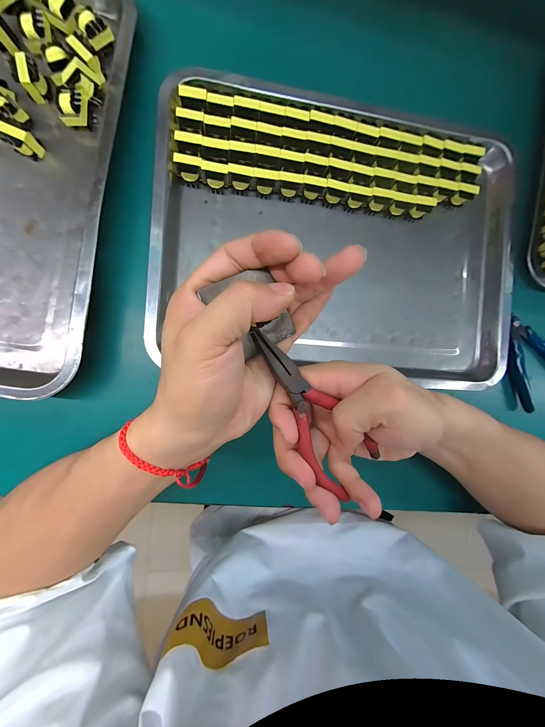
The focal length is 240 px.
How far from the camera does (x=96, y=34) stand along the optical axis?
21.1 centimetres

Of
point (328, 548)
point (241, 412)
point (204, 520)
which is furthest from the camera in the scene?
point (204, 520)

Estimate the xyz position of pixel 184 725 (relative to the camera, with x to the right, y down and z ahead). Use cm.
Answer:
(-5.1, 20.9, 13.9)

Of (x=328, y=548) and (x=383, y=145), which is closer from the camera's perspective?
(x=383, y=145)

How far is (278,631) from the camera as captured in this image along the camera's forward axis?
7.71 inches

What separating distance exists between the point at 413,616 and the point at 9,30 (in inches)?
24.55

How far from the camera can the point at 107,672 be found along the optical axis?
15.0 centimetres

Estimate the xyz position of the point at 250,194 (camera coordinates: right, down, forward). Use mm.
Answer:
(-24, -179, 255)

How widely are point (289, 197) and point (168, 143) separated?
12.3 cm

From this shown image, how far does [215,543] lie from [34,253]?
0.45 m

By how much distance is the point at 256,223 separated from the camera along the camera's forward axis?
256 millimetres

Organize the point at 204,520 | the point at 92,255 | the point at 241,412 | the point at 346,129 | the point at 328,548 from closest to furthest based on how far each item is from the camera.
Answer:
the point at 241,412, the point at 92,255, the point at 346,129, the point at 328,548, the point at 204,520

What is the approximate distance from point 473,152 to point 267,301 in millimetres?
328

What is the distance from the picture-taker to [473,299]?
285mm

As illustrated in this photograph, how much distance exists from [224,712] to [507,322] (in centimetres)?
41.8

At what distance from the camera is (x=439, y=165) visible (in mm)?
254

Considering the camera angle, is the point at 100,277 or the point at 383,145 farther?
the point at 383,145

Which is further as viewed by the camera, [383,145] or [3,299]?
[383,145]

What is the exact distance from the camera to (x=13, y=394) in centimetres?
20.2

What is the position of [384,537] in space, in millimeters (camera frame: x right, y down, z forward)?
(145, 226, 311)

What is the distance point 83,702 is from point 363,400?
231 millimetres

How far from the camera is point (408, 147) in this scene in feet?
0.83

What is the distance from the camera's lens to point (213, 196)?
24.6cm
